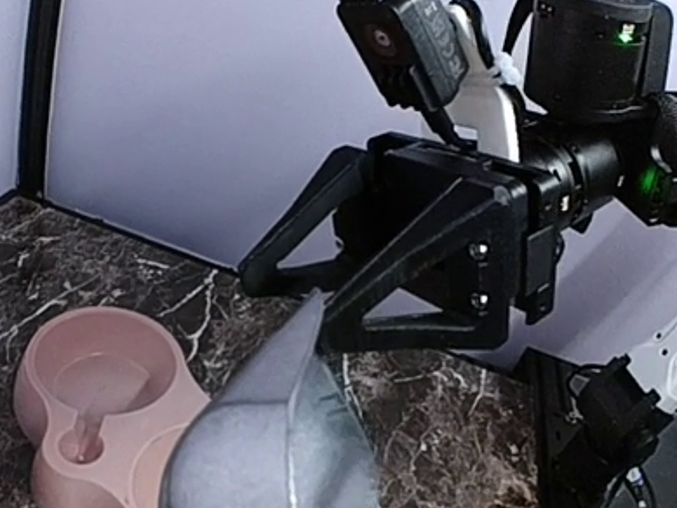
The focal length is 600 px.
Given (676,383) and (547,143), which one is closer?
(547,143)

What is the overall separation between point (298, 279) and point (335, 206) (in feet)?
0.112

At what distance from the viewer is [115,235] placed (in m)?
0.703

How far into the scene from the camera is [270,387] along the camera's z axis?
4.51 inches

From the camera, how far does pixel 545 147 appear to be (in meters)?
0.264

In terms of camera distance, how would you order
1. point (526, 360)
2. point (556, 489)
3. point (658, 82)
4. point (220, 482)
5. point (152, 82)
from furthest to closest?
point (526, 360) > point (152, 82) > point (556, 489) > point (658, 82) > point (220, 482)

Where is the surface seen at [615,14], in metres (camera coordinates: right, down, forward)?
(0.123, -0.107, 0.232)

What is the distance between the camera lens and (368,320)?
0.207 m

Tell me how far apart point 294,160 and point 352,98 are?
4.16 inches

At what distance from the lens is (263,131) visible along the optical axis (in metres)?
0.699

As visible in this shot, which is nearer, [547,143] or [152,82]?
[547,143]

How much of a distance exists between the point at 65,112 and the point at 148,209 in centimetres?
18.1

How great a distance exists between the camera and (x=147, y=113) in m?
0.718

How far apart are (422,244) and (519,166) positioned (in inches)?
2.24

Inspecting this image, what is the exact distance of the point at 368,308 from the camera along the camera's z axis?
0.201 meters

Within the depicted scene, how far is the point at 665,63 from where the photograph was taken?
0.847ft

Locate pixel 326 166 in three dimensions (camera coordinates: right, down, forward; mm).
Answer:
(-5, -38, 259)

